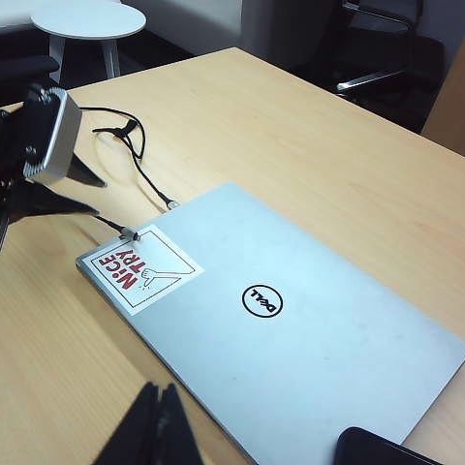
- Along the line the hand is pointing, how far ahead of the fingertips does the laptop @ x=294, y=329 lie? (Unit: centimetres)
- 24.1 cm
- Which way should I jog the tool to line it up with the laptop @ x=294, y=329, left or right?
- Right
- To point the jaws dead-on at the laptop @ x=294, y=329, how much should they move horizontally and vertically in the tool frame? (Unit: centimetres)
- Right 8.9 cm; down 21.1 cm
